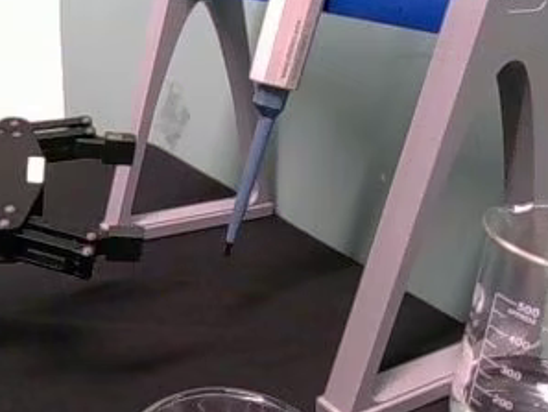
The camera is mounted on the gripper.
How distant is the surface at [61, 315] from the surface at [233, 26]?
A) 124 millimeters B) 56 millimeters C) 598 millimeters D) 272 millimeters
D
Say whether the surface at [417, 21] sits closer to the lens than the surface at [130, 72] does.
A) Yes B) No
A
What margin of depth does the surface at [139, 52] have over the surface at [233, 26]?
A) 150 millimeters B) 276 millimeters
B
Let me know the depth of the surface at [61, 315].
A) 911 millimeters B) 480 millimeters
B
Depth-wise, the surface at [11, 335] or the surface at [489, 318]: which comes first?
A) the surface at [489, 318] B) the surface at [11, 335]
A
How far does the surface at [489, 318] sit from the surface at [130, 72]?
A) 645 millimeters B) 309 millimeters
A
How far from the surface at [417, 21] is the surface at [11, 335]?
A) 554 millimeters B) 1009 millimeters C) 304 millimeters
C
